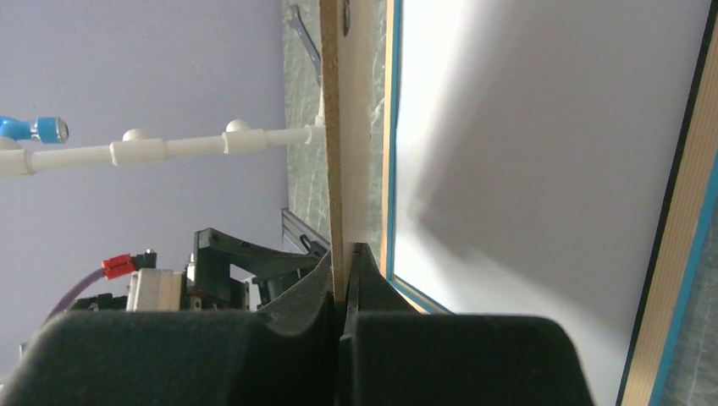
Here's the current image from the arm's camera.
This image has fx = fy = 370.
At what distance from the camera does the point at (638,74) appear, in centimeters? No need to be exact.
It's 25 centimetres away.
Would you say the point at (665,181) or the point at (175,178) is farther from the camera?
My answer is the point at (175,178).
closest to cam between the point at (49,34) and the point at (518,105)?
I'd say the point at (518,105).
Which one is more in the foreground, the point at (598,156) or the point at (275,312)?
It's the point at (275,312).
